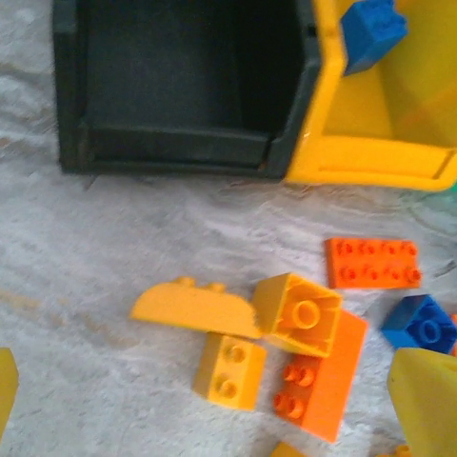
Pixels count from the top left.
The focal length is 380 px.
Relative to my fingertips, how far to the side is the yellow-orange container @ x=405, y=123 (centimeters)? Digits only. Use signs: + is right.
14.6
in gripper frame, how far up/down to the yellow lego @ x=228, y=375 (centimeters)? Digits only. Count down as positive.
6.7
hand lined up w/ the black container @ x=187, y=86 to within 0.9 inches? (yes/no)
No
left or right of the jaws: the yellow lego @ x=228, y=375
right
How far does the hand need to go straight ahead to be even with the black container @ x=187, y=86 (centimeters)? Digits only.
18.8
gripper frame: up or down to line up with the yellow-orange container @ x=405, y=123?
up
